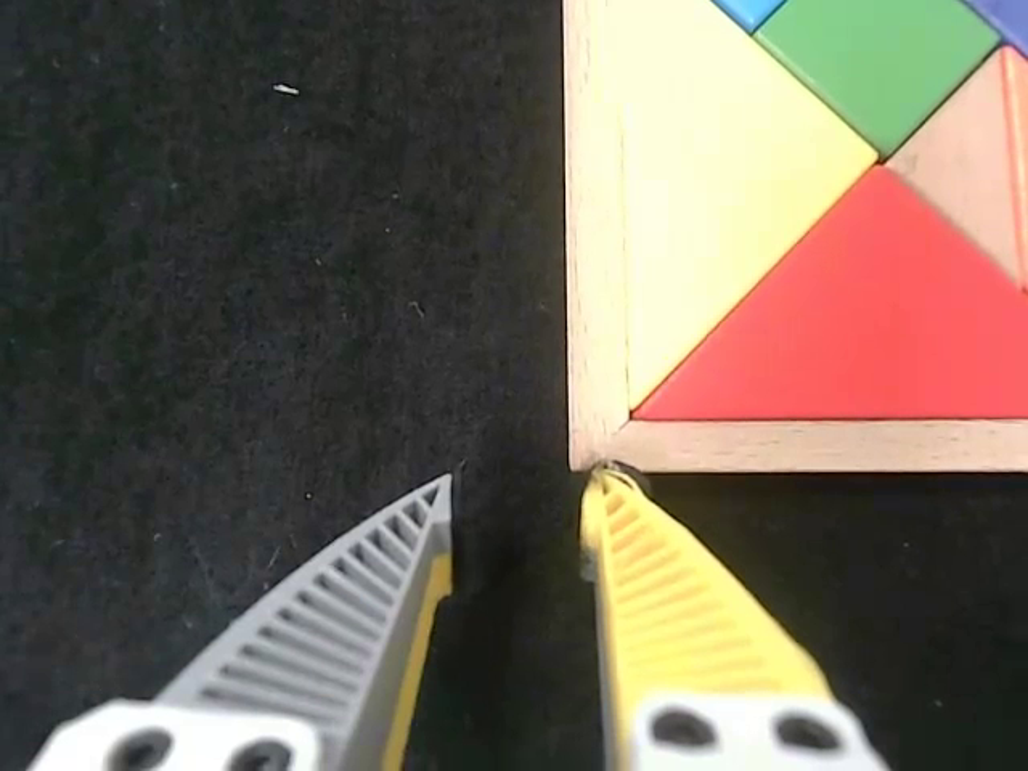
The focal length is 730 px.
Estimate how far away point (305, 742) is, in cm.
7.1
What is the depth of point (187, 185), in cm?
14.4
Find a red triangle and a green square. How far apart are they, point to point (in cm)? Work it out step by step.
Red triangle: at (884, 320), depth ≈ 13.6 cm
Green square: at (884, 60), depth ≈ 14.3 cm
Difference in the image plane ≈ 5.1 cm
Depth difference = 14.3 - 13.6 = 0.7 cm
Straight-line distance = √(difference in the image plane² + depth difference²) = √(5.1² + 0.7²) = 5.1 cm
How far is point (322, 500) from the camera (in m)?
0.137
